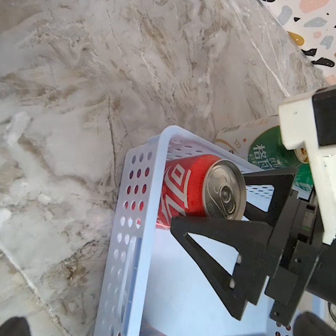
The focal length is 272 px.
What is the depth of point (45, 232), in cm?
24.4
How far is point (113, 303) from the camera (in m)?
0.241
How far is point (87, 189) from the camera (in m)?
0.270
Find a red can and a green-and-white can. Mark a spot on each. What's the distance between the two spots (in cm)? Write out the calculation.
Red can: pixel (198, 189), depth ≈ 20.9 cm
Green-and-white can: pixel (265, 148), depth ≈ 31.9 cm
Gap across the image ≈ 10.2 cm
Depth gap = 31.9 - 20.9 = 11.0 cm
Total distance = √(gap across the image² + depth gap²) = √(10.2² + 11.0²) = 15.0 cm
